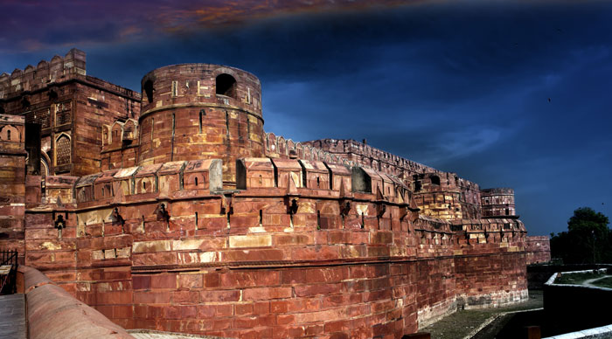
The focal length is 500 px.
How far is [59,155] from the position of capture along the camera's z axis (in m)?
19.2

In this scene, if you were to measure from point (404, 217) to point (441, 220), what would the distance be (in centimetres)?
1336

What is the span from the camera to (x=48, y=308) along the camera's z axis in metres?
4.50

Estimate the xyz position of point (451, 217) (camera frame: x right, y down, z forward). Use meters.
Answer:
(9.36, 3.12, 31.84)

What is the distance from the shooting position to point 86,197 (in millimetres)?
11320

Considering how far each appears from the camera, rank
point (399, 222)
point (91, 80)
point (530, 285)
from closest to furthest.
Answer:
point (399, 222), point (91, 80), point (530, 285)

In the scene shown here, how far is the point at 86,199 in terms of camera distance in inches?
446

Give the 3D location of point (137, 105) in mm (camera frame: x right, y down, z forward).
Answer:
(-7350, -2806, 21625)

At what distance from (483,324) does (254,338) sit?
15099mm

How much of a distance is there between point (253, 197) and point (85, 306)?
5549 millimetres

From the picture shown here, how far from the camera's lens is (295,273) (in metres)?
10.2

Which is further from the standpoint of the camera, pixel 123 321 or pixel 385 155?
pixel 385 155

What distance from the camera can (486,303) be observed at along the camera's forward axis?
26.8 meters

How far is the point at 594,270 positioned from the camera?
2942 cm

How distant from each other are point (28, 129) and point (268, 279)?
10.4m

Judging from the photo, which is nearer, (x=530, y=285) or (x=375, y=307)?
(x=375, y=307)

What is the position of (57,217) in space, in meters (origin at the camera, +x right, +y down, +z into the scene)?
(-5.73, 1.12, 11.41)

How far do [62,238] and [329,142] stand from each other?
26158 millimetres

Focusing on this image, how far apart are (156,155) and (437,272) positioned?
14185 millimetres

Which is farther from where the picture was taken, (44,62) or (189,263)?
(44,62)

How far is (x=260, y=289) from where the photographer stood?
9.99 meters

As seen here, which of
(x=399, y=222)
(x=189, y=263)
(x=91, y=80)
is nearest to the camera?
(x=189, y=263)

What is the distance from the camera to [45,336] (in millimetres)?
3402
